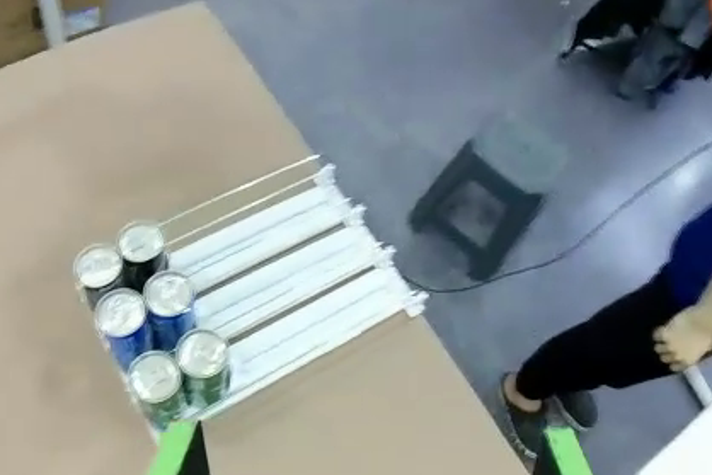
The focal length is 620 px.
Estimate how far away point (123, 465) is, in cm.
65.2
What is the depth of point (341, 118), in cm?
207.2
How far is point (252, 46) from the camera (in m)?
2.127
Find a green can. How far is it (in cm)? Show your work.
Location: (203, 349)
Edge pixels: (179, 366), (229, 366)
Apparent size = 229 − 179 = 50 px
True size ≈ 4.9 cm
Distance from the camera = focal length × true size / apparent size = 620 × 4.9 / 50 = 60.8 cm
